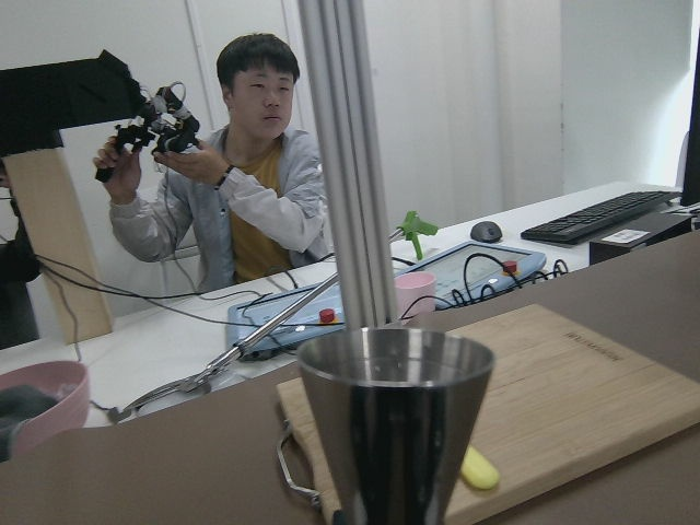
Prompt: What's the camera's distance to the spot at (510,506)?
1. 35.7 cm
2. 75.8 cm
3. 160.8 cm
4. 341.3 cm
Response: 1

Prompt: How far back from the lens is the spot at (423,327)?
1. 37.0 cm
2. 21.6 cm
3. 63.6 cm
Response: 3

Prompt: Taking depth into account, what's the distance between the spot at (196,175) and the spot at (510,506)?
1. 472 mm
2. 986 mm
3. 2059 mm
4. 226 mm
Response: 2

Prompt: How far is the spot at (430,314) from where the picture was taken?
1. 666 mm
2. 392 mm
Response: 1

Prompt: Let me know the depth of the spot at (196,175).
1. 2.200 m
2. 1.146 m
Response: 2

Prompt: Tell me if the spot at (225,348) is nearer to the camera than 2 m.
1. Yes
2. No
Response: 1

